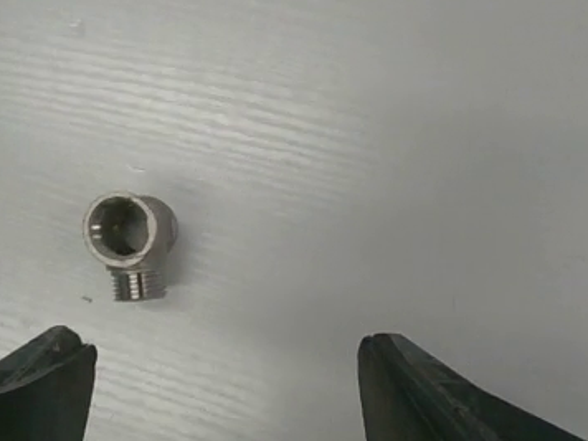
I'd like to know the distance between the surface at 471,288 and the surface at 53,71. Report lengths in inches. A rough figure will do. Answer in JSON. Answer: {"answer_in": 7}
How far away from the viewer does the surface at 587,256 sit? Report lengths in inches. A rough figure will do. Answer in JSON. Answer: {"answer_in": 11}
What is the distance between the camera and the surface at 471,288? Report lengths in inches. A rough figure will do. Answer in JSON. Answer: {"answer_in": 11}
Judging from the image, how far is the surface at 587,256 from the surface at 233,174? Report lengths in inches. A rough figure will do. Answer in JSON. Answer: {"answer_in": 6}
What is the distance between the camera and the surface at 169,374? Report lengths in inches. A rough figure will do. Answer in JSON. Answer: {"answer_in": 11}
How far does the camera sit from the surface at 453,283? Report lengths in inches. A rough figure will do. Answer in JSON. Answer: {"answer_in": 11}
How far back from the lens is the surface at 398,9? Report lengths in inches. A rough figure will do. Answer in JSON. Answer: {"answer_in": 11}
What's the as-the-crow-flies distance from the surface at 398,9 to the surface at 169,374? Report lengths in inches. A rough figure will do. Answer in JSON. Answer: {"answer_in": 7}
